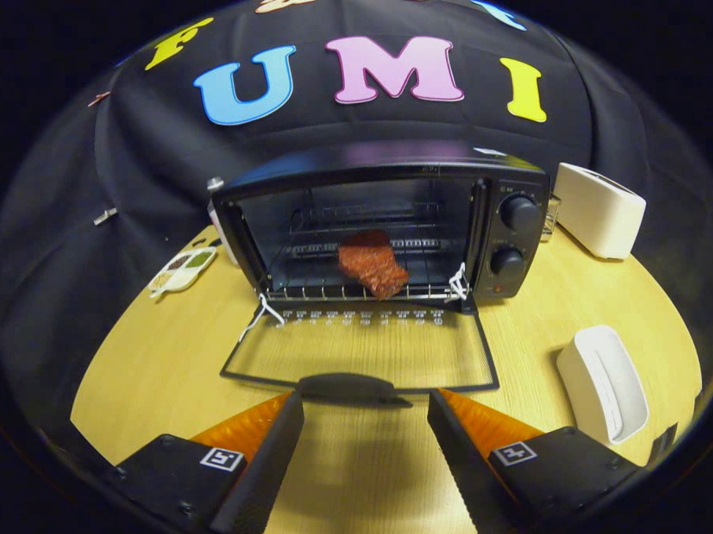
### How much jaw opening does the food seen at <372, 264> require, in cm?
5.2 cm

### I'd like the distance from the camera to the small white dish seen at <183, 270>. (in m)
0.445 m

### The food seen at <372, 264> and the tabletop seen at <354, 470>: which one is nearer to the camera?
the tabletop

